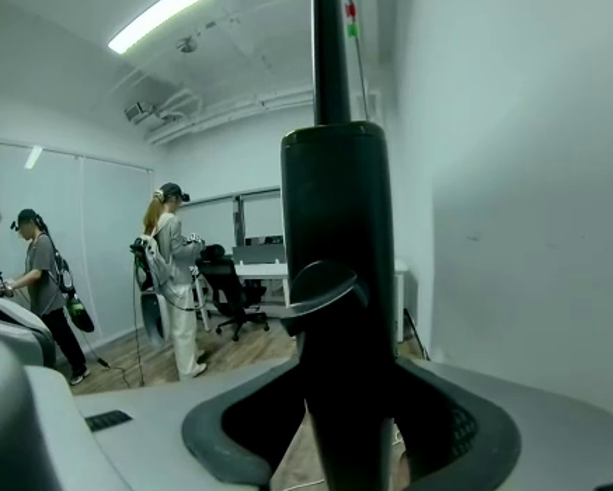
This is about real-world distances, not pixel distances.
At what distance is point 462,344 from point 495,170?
2.670 ft

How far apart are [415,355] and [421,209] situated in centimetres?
125.9

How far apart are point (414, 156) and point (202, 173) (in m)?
3.133

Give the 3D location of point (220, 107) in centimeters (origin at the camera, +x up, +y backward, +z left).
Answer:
(192.6, -269.1, 126.5)

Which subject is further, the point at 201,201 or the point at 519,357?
the point at 201,201

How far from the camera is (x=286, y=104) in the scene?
8.384ft

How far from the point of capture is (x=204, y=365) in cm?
180.8

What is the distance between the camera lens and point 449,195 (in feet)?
3.151

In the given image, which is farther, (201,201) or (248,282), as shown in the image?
(201,201)

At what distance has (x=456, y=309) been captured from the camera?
2.942 feet

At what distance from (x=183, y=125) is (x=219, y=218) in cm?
156.0

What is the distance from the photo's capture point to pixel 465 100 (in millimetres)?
642

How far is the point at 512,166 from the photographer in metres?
0.420

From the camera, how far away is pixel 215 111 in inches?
107.07

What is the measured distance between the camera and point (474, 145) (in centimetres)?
63.4

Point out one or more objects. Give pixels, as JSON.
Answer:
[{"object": "dark post", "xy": [335, 246]}]

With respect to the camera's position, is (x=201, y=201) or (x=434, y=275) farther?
(x=201, y=201)

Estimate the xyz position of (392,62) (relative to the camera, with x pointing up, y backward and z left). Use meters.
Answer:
(2.641, -2.318, -1.096)
